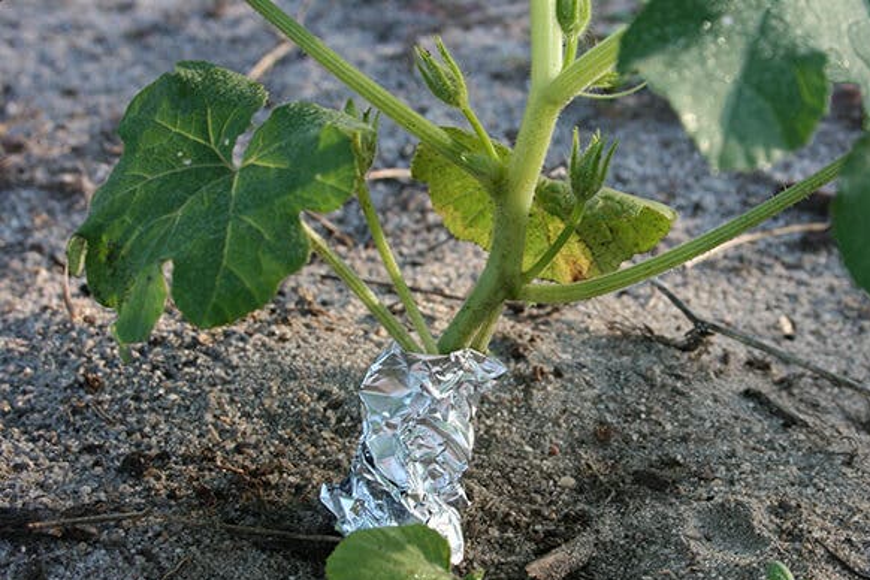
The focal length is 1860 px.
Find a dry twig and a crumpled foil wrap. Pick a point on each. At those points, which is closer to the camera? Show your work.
Dry twig: pixel (819, 369), depth ≈ 90.1 cm
Crumpled foil wrap: pixel (413, 443), depth ≈ 74.5 cm
Compare the depths: 74.5 < 90.1
Answer: crumpled foil wrap
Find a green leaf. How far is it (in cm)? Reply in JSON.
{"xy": [208, 201], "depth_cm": 69.0}
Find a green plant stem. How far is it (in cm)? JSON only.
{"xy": [680, 250], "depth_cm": 72.3}
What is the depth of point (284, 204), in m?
0.67
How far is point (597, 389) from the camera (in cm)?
88.7
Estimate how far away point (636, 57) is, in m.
0.62
